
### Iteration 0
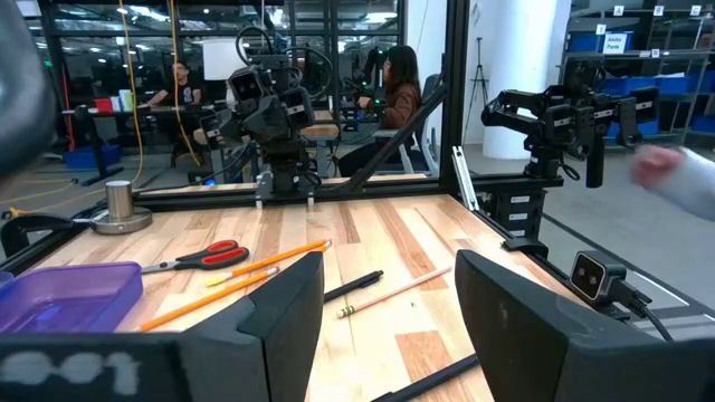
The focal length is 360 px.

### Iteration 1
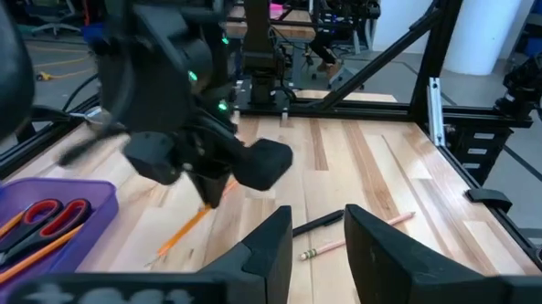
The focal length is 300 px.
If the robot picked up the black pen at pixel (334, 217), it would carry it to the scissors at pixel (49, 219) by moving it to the left in the frame.
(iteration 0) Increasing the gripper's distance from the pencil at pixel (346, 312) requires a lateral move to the right.
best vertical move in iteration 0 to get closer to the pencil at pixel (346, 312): down
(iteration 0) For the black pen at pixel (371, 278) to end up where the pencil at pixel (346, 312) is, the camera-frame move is 3.0 centimeters to the left, 2.6 centimeters down and 6.1 centimeters back.
